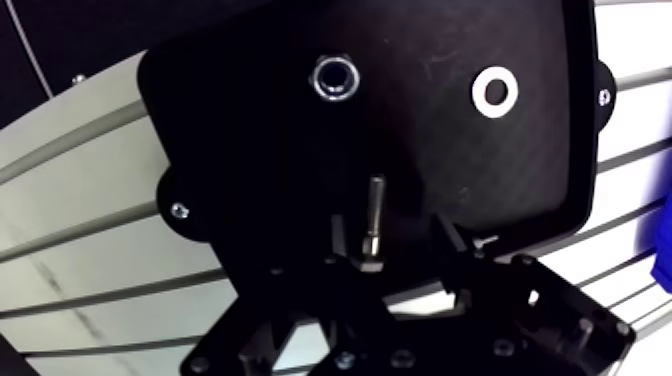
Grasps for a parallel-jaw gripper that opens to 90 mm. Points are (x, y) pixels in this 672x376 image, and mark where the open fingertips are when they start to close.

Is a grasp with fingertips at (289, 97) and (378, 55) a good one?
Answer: Yes

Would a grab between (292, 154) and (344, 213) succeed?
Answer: No

